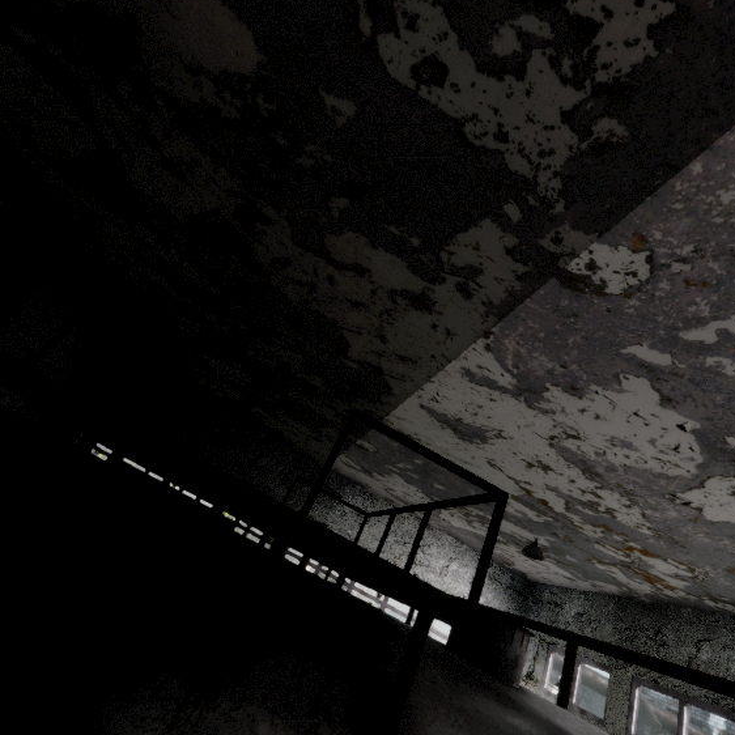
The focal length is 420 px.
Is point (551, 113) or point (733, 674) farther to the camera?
point (733, 674)

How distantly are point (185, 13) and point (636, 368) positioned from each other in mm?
5390

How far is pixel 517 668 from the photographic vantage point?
394 centimetres

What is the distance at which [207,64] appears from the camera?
362cm

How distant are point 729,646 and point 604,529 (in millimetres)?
4207

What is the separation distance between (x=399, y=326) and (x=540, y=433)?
286 centimetres

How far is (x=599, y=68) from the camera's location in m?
2.47

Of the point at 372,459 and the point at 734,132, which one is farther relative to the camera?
the point at 372,459

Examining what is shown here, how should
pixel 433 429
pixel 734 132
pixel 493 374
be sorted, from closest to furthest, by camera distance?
pixel 734 132
pixel 493 374
pixel 433 429

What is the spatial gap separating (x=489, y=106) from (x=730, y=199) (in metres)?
1.74

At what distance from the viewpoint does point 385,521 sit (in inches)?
622

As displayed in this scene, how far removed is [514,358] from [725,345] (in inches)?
80.0

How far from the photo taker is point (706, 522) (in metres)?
6.60

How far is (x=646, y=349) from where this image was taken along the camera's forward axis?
420cm

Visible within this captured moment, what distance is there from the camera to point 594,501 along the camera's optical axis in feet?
25.6

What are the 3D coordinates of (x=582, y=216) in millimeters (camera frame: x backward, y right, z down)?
(-3311, 1737, -1223)

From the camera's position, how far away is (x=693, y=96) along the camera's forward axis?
94.3 inches

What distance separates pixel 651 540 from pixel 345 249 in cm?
802

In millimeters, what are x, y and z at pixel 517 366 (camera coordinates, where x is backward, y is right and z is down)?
(-5383, 1934, -24)

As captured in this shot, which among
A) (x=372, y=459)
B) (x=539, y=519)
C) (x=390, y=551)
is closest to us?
(x=539, y=519)

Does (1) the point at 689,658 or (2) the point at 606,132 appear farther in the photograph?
(1) the point at 689,658

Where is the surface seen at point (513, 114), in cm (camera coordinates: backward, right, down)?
(-290, 104, -181)

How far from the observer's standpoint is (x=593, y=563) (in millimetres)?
10970
